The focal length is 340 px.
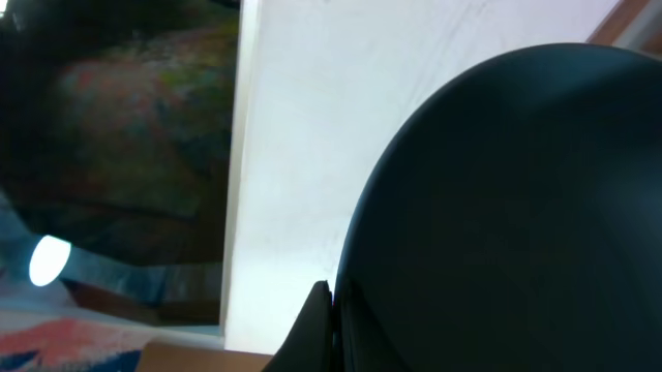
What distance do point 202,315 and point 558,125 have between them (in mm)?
1168

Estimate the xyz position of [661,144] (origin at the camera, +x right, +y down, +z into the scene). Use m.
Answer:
(0.140, -0.017, 0.140)

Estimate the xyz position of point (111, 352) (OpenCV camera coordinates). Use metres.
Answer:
(-0.694, 0.540, 1.063)

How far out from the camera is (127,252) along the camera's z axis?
1.112 metres

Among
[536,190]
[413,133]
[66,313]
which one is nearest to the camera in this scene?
[413,133]

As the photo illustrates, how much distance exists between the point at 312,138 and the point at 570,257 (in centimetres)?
36.8

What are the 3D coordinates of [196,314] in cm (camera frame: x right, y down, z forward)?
(-43.3, 42.8, 109.5)

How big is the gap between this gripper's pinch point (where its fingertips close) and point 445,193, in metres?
0.070

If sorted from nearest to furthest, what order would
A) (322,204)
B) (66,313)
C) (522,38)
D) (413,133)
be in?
1. (413,133)
2. (522,38)
3. (322,204)
4. (66,313)

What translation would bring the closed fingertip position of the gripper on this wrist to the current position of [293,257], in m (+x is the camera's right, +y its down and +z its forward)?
(-0.073, 0.120, 0.616)

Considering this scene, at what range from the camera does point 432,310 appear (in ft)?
0.435

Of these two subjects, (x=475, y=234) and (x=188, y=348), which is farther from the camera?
(x=188, y=348)

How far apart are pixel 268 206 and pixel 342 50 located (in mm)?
308

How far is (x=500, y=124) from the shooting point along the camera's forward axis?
0.445 ft

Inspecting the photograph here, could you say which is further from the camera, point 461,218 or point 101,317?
point 101,317

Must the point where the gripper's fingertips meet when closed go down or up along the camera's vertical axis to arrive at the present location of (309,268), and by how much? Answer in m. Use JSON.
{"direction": "down", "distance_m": 0.149}

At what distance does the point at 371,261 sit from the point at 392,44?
31.8 cm

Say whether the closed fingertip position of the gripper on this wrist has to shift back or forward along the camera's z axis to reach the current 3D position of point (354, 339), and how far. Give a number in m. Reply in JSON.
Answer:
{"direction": "back", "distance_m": 0.033}

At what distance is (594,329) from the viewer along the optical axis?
0.485ft

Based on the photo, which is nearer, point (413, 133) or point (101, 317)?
point (413, 133)

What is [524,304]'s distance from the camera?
143 mm

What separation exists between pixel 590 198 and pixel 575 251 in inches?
0.96

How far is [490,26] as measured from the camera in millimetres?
357

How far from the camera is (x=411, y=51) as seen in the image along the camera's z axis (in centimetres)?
38.1

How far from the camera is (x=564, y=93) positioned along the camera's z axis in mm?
133

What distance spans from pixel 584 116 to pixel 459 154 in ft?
0.185

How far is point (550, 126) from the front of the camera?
140mm
